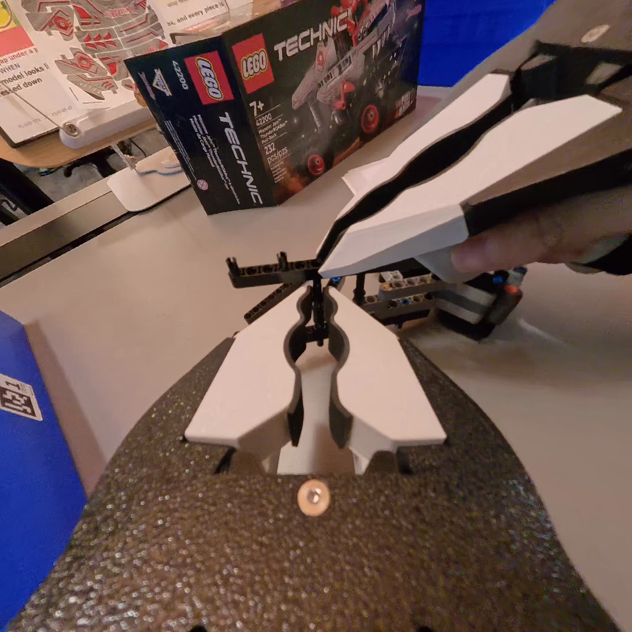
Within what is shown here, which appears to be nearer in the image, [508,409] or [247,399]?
[247,399]

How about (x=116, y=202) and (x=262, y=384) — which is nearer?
(x=262, y=384)

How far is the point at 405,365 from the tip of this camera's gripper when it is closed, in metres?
0.079

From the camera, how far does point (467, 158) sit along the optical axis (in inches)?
3.59

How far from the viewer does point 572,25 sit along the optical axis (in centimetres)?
8.8

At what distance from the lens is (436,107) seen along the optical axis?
120mm

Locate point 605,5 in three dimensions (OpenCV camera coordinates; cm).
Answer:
(9.1, -9.8, 8.4)

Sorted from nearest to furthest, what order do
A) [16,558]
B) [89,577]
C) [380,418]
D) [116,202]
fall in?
[89,577], [380,418], [16,558], [116,202]

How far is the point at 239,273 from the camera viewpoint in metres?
0.130

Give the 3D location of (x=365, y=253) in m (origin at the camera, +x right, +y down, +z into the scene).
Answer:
(0.020, -0.026, 0.110)

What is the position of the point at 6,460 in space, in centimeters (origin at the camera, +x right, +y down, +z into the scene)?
(-15.7, 7.3, 13.4)

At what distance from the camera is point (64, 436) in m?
0.189

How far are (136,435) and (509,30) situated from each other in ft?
1.718

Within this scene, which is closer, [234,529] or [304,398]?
[234,529]

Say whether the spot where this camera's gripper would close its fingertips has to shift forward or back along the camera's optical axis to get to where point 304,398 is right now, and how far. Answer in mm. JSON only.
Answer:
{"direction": "forward", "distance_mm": 20}

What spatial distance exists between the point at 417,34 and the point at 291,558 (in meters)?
0.469

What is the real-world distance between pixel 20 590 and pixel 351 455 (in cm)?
14.1

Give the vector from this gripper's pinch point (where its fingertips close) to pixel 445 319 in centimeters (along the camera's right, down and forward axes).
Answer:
(8.7, 1.7, 2.6)

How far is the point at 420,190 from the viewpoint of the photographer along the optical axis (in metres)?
0.098

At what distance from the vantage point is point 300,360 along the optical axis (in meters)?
0.189

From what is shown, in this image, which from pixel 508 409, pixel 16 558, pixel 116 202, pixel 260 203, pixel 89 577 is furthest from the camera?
pixel 116 202

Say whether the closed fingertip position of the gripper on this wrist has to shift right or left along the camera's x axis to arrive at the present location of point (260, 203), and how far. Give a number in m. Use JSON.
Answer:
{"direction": "left", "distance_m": 0.064}

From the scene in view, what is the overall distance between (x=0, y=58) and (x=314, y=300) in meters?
0.357

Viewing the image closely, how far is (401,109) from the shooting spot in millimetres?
357

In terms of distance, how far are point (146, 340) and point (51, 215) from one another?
0.358 m

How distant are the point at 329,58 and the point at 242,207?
0.165 m

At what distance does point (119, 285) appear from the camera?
0.277m
